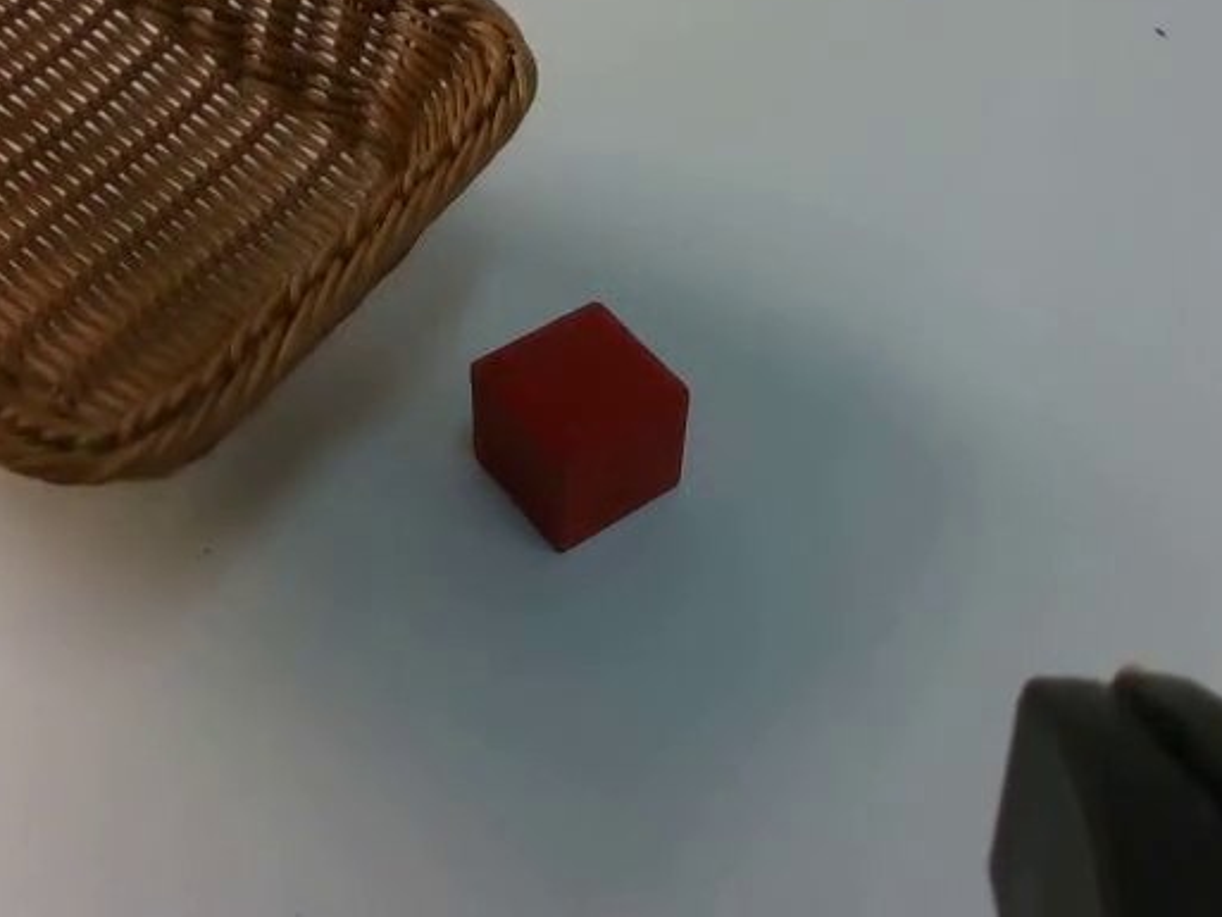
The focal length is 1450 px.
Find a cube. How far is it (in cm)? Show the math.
Pixel: (582, 422)
Endpoints: (529, 333), (633, 510)
Size in pixels = sqrt((633 - 529)^2 + (510 - 333)^2) = 205 px
True size: about 6.7 cm
Distance = focal length * true size / size in pixels = 1450 * 6.7 / 205 = 47.4 cm
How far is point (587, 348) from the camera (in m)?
0.46
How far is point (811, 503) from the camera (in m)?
0.48
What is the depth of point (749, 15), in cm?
66.7
